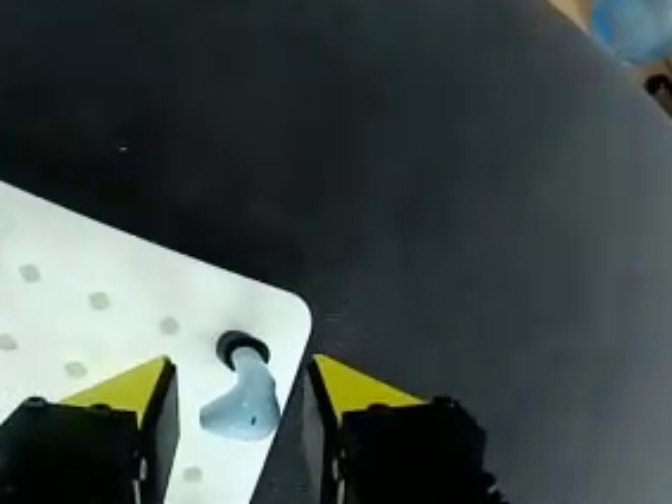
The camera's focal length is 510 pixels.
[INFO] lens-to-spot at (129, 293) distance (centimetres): 12.5
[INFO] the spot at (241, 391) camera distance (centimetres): 10.7
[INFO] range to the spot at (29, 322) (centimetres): 11.2
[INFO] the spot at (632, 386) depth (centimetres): 24.1
